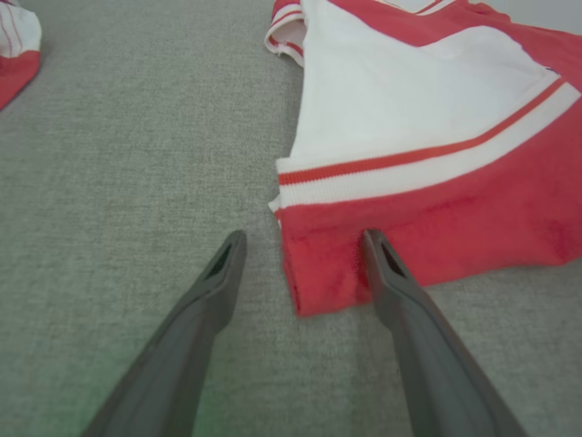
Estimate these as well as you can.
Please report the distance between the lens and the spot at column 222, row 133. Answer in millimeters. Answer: 126 mm
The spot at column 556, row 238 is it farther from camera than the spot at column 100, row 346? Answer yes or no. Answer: Yes
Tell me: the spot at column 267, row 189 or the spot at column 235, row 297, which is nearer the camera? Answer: The spot at column 235, row 297
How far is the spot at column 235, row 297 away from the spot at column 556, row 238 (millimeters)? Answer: 117 mm
